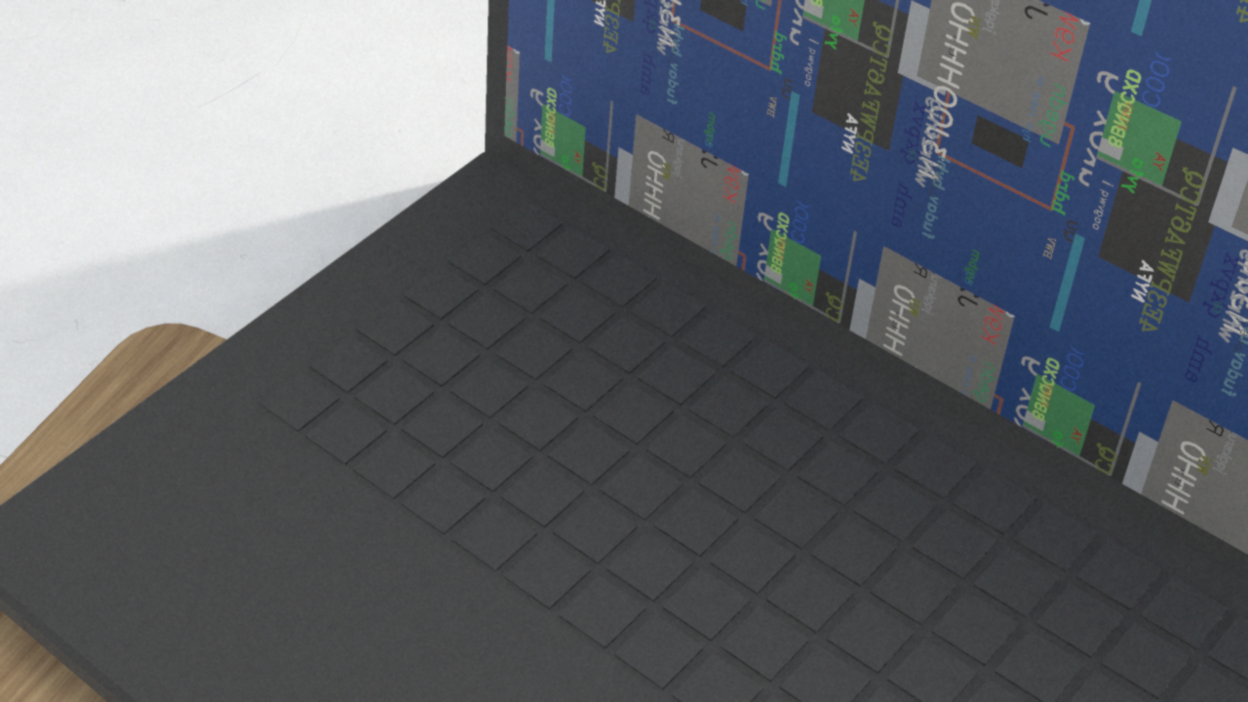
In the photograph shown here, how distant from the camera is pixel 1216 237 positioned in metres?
0.46

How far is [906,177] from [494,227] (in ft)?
0.47

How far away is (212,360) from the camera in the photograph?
561 mm

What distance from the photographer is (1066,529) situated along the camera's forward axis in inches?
20.12

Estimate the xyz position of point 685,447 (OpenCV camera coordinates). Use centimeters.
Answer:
(1.7, 2.6, 53.3)

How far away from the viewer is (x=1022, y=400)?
0.52 metres

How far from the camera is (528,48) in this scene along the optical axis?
1.927 ft

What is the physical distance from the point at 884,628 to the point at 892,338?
0.299 feet

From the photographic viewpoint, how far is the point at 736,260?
57.1 centimetres

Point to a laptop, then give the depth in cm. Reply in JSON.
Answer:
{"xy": [722, 386], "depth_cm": 54.9}

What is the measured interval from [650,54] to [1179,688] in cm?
22.6

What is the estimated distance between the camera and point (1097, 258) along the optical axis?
48.2 cm

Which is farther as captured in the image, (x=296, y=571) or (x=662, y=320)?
(x=662, y=320)

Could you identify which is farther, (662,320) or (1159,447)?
(662,320)

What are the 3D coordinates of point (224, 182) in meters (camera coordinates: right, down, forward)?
(-0.131, -0.055, 0.635)

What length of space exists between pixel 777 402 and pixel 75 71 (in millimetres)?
292

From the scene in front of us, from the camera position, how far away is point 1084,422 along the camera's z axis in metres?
0.51

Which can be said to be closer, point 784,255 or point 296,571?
point 296,571
